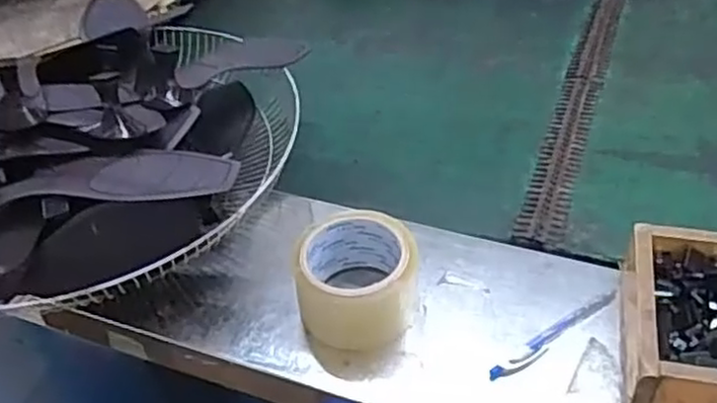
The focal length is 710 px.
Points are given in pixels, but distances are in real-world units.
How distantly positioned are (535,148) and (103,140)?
1.481 feet

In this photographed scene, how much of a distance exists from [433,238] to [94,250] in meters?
0.288

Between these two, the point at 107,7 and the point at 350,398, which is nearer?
the point at 350,398

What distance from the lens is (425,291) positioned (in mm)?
607

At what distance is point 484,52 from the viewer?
94.8cm

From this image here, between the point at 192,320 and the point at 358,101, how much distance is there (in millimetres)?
388

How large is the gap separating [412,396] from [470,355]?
0.192 ft

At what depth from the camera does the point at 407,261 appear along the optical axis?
1.821 feet

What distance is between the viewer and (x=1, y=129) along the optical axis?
609mm

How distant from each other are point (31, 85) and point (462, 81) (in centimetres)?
51.1

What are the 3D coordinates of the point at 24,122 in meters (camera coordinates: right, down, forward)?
(-0.278, -0.065, 0.587)

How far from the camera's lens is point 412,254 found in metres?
0.561

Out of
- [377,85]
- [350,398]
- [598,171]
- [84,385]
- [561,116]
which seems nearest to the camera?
[350,398]

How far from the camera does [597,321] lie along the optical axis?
57.2 centimetres

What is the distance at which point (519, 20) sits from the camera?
1000 mm

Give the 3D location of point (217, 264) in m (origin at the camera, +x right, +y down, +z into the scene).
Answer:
(-0.129, 0.057, 0.646)

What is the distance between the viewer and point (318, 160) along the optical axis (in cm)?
80.3

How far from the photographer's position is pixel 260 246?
671 mm

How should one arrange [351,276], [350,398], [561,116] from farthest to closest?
[561,116]
[351,276]
[350,398]

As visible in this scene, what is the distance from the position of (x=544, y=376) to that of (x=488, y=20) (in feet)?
2.026

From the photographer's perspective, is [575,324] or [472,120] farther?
[472,120]

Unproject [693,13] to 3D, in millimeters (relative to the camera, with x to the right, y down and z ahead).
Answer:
(444, -249, 935)

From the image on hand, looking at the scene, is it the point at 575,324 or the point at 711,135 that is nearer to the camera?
the point at 575,324
